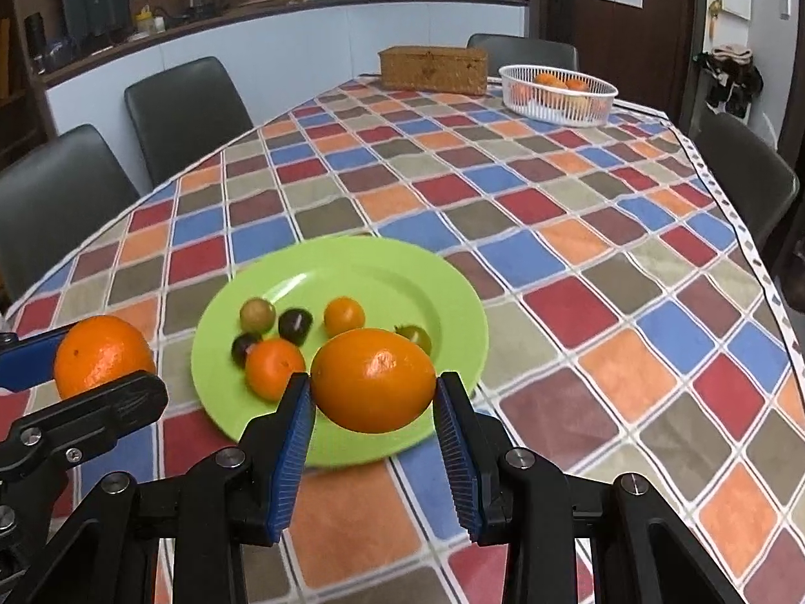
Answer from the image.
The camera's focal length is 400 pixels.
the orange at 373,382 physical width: 3.6 cm
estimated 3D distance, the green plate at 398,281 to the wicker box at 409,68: 71.9 cm
